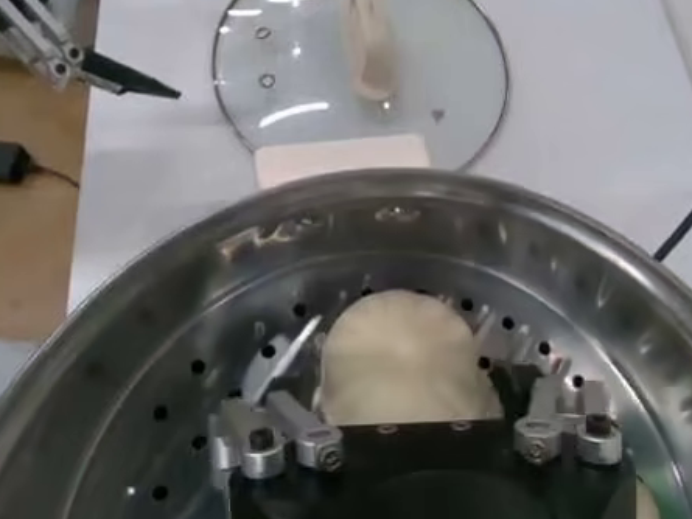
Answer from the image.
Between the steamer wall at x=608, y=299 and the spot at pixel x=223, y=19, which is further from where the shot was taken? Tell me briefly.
The spot at pixel x=223, y=19 is further away.
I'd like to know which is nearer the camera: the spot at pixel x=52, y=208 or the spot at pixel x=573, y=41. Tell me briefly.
It looks like the spot at pixel x=573, y=41 is nearer.
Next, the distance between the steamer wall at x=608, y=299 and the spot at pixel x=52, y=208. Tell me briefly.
It's about 132.5 centimeters.
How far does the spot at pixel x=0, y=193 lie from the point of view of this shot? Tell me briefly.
126.6 centimeters, roughly.
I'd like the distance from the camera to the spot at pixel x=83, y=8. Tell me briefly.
Somewhere near 134.5 centimeters.
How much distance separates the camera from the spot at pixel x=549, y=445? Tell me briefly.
That's 14.6 centimeters.
